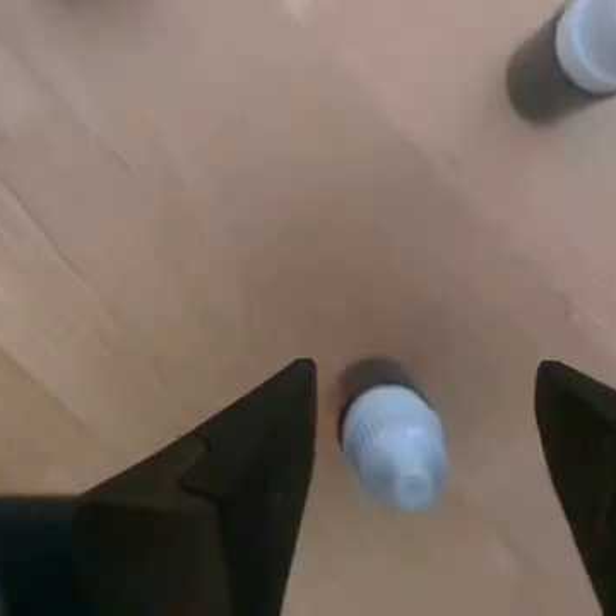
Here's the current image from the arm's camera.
In which direction and by how much should the end effector translate sideways to align with the white cap @ (x=394, y=438)? Answer: 0.7 cm to the left
